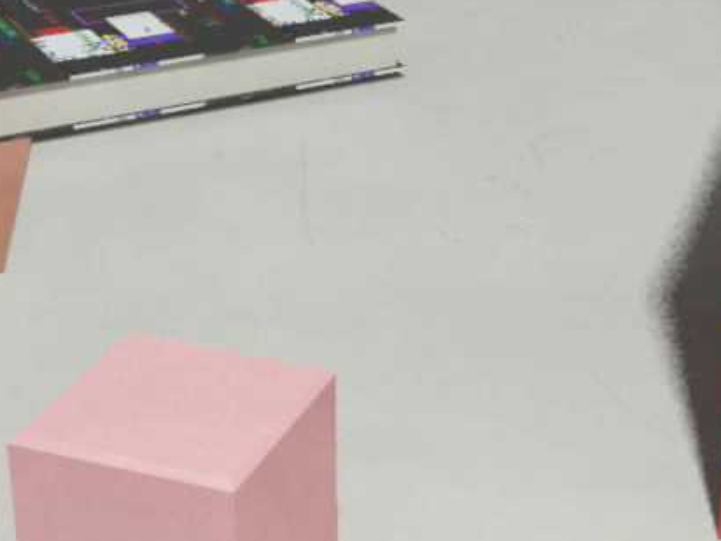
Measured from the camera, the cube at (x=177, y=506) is 10.4 inches away.
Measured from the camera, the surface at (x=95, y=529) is 10.7 inches away.
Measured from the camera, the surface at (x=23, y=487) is 10.8 inches away.
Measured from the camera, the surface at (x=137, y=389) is 11.1 inches away.
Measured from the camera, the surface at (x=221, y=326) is 14.9 inches away.
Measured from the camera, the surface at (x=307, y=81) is 19.5 inches away.
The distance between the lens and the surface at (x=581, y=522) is 12.4 inches.
